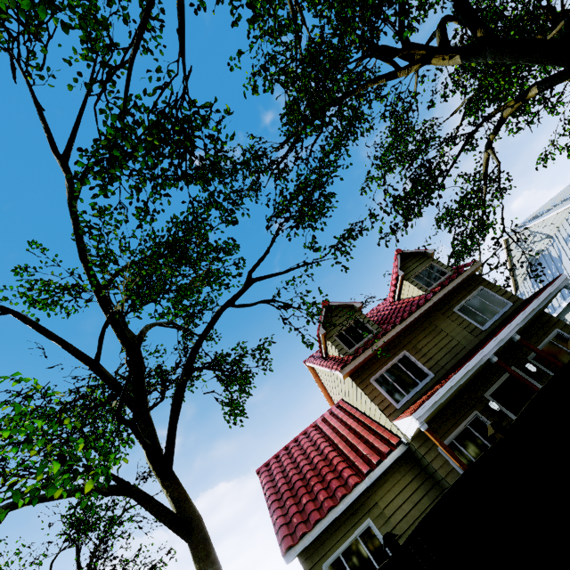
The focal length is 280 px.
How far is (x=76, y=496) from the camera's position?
5.47m

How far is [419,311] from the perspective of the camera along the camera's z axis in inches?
482

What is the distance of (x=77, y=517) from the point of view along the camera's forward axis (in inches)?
661

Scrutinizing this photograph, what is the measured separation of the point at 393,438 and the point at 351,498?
2.43 meters

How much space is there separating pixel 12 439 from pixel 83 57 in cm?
952

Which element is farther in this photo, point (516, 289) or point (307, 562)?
point (516, 289)

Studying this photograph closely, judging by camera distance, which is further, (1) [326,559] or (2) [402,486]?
(2) [402,486]

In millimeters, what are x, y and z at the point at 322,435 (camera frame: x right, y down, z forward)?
(1706, 6803, 12844)

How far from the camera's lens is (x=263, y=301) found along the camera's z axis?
33.3 ft

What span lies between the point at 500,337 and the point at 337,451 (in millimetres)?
7329

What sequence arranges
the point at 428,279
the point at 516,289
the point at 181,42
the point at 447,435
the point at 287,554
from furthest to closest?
1. the point at 516,289
2. the point at 428,279
3. the point at 447,435
4. the point at 287,554
5. the point at 181,42

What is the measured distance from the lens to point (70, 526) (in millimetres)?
16375

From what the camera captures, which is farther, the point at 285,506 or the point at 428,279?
the point at 428,279

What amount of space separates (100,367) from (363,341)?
10250 mm

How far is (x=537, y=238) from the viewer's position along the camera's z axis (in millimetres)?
22672

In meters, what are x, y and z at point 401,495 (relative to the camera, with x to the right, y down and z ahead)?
(3.87, 7.01, 9.48)

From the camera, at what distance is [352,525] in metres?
9.23

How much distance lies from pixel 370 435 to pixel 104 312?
11058 millimetres

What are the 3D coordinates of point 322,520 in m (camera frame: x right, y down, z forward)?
(1.20, 7.49, 9.06)

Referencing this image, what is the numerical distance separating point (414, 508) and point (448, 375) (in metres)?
4.39

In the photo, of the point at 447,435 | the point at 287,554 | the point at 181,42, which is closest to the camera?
the point at 181,42

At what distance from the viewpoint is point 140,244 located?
13227mm

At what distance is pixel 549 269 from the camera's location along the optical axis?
21.9 meters
